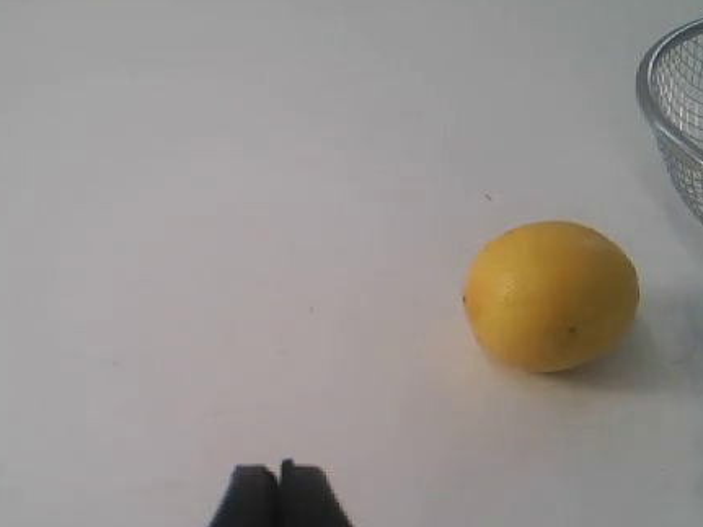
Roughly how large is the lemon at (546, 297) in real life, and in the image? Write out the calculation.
Actual size: about 6.0 cm
Edge pixels: (470, 323), (634, 268)
Apparent size = sqrt((634 - 470)^2 + (323 - 268)^2) = 173 px
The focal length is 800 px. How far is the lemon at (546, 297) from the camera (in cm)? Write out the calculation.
Depth = focal length * actual size / apparent size = 800 * 6.0 / 173 = 27.7 cm
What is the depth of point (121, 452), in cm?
28.9
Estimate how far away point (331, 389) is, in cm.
30.9
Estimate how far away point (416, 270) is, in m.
0.36
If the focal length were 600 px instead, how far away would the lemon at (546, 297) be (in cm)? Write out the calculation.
Depth = focal length * actual size / apparent size = 600 * 6.0 / 173 = 20.8 cm
